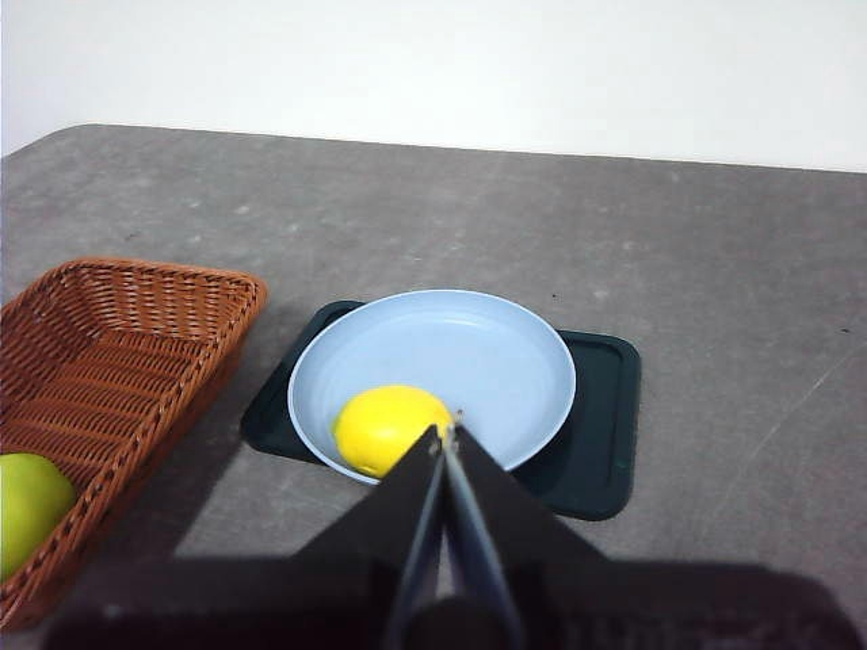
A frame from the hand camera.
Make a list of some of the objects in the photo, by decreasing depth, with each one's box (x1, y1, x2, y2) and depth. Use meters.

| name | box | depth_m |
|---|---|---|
| brown wicker basket | [0, 259, 267, 630] | 0.481 |
| light blue plate | [287, 290, 576, 483] | 0.461 |
| dark green tray | [241, 301, 639, 520] | 0.386 |
| yellow lemon | [333, 385, 452, 478] | 0.358 |
| green apple | [0, 454, 76, 581] | 0.319 |

